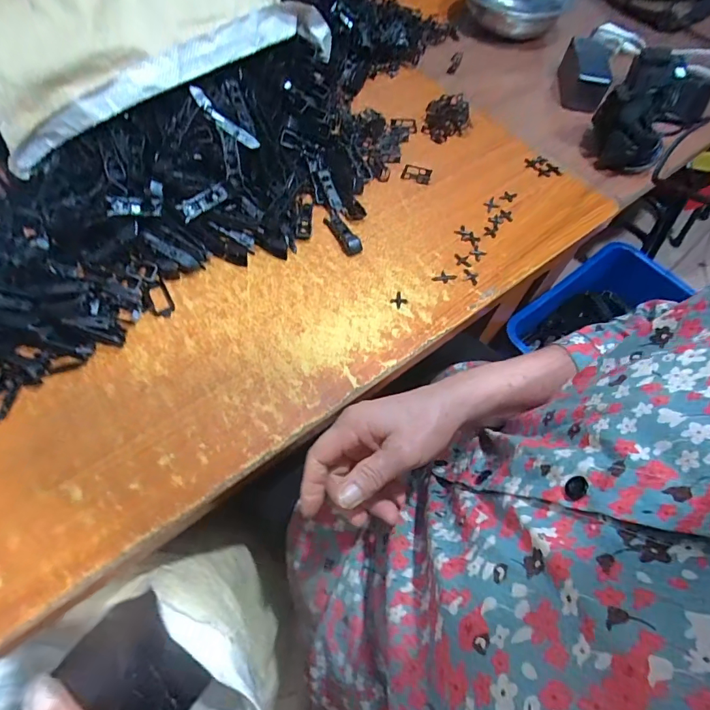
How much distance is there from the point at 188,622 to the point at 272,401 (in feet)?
0.671

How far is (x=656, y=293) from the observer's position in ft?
3.440

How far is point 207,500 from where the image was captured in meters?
0.365

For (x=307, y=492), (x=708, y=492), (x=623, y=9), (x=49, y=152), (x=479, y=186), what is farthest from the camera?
(x=623, y=9)

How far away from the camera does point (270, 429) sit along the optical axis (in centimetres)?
39.7

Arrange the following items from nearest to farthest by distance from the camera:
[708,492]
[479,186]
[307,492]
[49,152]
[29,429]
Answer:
[708,492] < [307,492] < [29,429] < [49,152] < [479,186]

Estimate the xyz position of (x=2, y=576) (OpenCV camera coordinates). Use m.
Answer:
(-0.271, 0.171, 0.326)

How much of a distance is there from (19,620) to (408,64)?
888 millimetres

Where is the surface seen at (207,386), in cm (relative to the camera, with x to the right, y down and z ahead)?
(-14.5, 3.1, 41.7)

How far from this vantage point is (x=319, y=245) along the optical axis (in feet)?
1.685

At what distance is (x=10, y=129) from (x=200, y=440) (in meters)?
0.402

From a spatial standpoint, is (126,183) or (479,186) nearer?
(126,183)

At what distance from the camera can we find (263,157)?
51.0 centimetres

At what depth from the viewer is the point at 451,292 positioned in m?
0.490

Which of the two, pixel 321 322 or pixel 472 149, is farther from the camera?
pixel 472 149

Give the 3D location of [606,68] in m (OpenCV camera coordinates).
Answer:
(0.466, -0.531, 0.785)

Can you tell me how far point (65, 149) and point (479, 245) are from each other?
493 millimetres

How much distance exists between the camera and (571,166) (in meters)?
0.616

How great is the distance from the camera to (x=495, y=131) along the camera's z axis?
639 millimetres

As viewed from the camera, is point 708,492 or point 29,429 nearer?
point 708,492

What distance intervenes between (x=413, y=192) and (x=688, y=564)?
50.3 cm

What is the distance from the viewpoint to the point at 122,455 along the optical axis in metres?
0.377

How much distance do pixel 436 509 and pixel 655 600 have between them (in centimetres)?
16.7
